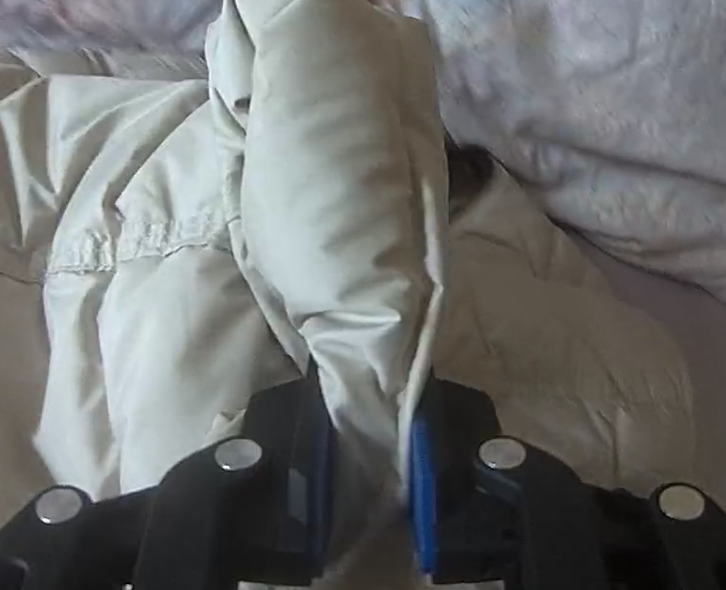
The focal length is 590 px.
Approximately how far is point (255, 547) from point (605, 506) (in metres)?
0.047

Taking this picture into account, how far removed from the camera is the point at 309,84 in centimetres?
10.7

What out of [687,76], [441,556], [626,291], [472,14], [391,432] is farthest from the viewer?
[626,291]

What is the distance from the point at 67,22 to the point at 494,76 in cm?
27.7

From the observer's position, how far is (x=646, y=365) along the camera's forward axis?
0.387m

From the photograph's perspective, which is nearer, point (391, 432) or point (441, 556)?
point (441, 556)

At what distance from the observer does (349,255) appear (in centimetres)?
10.3

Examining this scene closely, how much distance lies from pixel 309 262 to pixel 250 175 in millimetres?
21

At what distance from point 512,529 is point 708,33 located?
43.7 centimetres

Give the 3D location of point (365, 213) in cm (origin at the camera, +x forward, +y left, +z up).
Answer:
(10.4, 0.0, 1.4)

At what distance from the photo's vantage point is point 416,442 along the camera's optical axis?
0.090 meters

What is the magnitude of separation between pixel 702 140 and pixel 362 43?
0.435 m

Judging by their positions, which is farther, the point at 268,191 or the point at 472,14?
the point at 472,14

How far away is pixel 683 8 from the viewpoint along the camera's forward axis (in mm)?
340

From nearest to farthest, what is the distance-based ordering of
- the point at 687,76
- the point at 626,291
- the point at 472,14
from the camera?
the point at 472,14
the point at 687,76
the point at 626,291

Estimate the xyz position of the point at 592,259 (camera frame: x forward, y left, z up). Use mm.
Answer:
(513, -212, 28)

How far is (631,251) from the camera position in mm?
518

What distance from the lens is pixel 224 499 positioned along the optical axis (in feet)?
0.237

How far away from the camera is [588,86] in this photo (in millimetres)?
388

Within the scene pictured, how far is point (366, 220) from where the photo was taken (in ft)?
0.342

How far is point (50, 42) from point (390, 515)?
317 mm

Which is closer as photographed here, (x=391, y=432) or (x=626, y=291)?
(x=391, y=432)

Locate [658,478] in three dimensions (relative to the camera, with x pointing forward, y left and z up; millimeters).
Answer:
(343, -193, -129)
